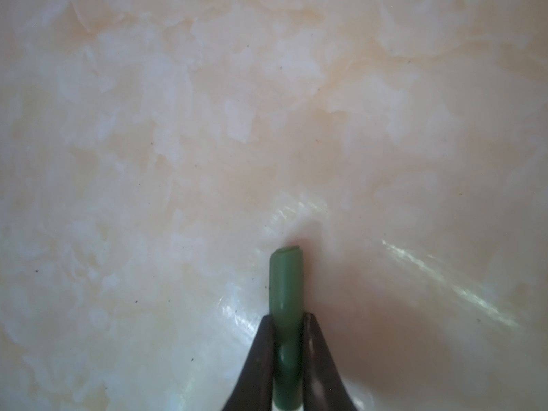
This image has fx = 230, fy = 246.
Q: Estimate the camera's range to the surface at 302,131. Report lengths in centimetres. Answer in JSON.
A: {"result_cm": 9.9}
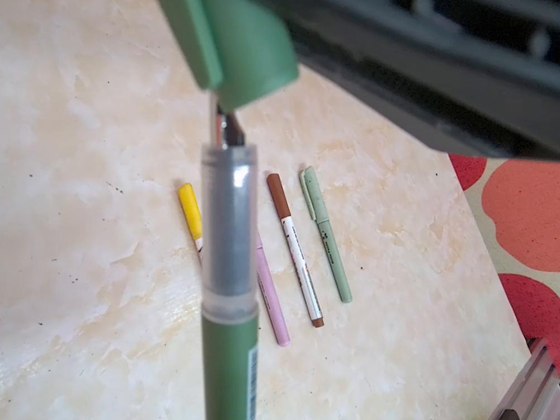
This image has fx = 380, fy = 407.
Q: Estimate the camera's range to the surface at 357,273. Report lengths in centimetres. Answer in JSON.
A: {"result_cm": 42.3}
